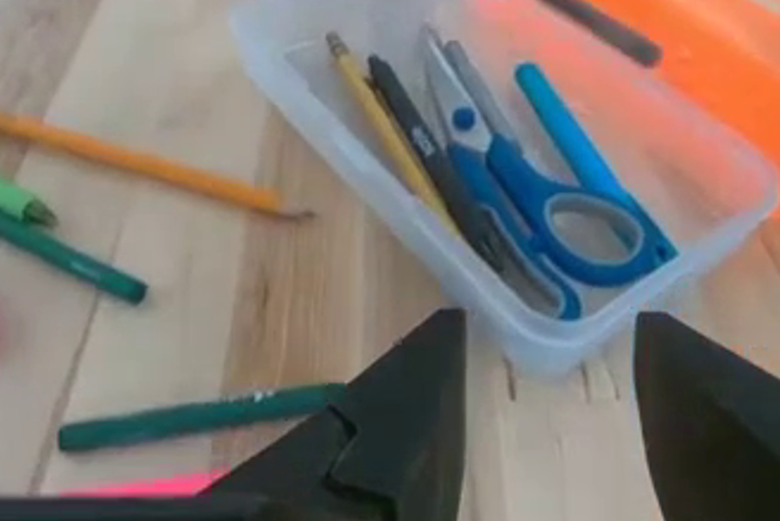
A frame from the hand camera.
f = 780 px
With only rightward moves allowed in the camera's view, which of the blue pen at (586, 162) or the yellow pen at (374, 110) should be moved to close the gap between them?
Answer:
the yellow pen
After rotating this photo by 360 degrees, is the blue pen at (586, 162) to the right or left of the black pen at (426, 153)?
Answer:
right
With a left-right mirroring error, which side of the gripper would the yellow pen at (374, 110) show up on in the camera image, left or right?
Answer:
right
